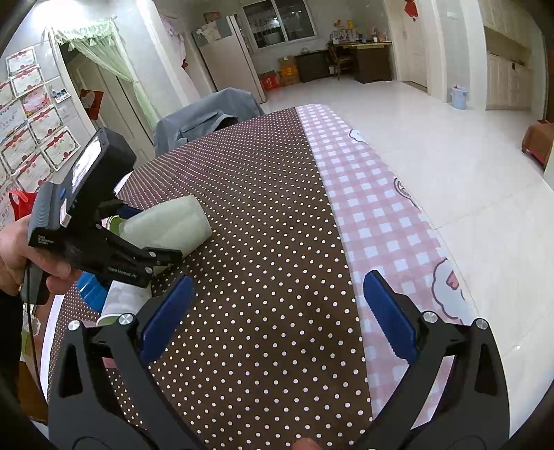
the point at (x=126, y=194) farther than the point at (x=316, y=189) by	236 mm
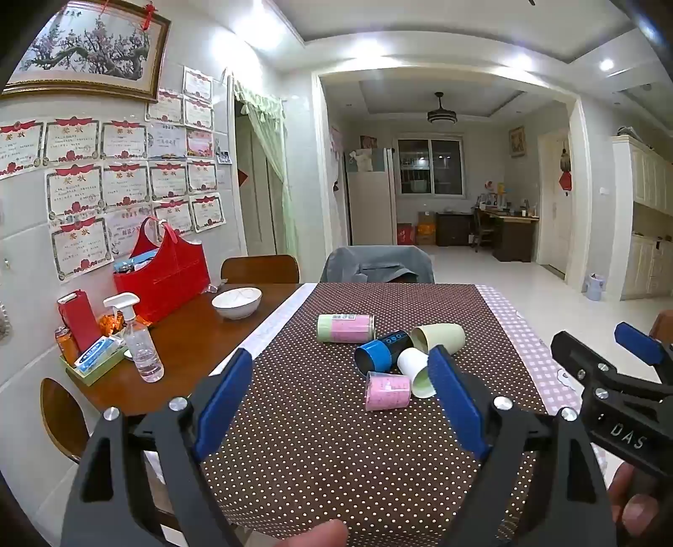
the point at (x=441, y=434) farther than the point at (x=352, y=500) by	85 mm
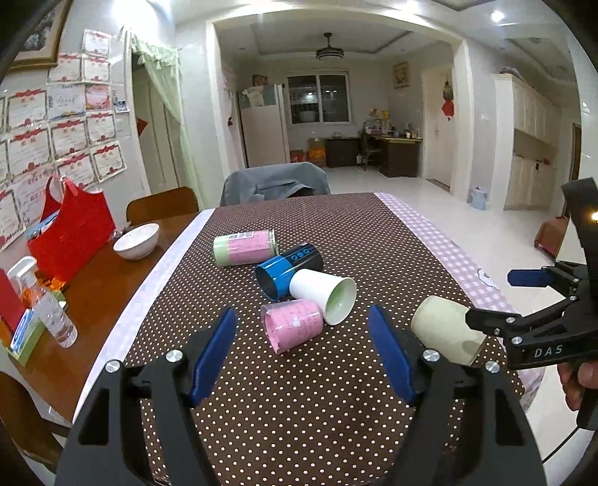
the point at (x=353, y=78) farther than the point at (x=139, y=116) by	2244 mm
